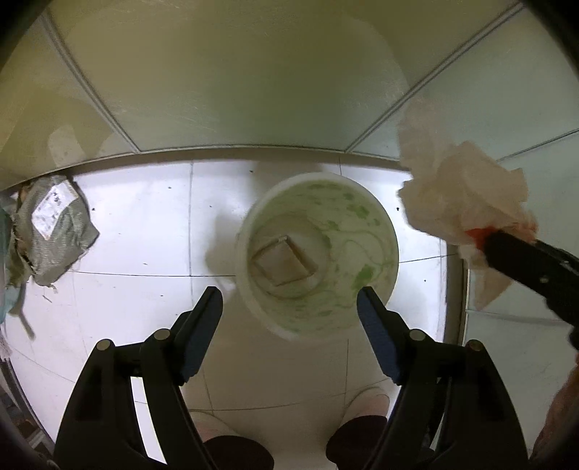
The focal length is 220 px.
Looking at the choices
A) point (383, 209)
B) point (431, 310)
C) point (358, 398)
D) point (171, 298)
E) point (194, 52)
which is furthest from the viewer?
point (431, 310)

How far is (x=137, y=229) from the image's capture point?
12.60 inches

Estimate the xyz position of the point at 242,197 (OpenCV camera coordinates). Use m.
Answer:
(-0.078, -0.060, 0.367)

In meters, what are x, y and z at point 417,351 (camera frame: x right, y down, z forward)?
(0.047, 0.043, 0.064)

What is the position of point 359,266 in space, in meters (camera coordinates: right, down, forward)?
(0.102, 0.048, 0.316)

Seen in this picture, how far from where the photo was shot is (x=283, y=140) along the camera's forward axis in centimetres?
31.7

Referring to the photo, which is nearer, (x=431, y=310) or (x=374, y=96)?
(x=374, y=96)

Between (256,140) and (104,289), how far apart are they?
376mm

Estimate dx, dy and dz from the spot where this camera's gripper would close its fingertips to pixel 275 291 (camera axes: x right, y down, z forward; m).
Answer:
(-0.022, 0.059, 0.224)

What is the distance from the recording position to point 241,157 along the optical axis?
37.0 centimetres

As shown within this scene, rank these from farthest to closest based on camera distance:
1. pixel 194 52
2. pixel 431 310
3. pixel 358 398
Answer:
pixel 431 310 → pixel 358 398 → pixel 194 52

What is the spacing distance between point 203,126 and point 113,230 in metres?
0.247

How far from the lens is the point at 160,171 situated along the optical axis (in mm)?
336

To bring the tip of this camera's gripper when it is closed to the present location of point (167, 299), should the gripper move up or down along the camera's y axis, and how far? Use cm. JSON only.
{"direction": "down", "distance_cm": 7.5}

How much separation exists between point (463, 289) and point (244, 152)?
0.662 metres

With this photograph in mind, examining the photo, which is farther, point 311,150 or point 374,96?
point 311,150

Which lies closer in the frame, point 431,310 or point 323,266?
point 323,266

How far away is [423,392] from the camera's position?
0.045m

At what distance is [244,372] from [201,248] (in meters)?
0.232

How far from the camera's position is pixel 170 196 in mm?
338

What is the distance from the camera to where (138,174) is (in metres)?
0.325

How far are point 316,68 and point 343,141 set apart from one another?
172 mm

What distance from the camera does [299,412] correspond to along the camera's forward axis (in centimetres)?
34.9

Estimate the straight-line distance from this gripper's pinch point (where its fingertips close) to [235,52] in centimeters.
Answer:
19.2

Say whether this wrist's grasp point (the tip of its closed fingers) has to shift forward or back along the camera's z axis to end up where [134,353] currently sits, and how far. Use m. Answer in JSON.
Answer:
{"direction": "back", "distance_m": 0.069}

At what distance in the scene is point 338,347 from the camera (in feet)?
1.248

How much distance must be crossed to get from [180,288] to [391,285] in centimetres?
31.5
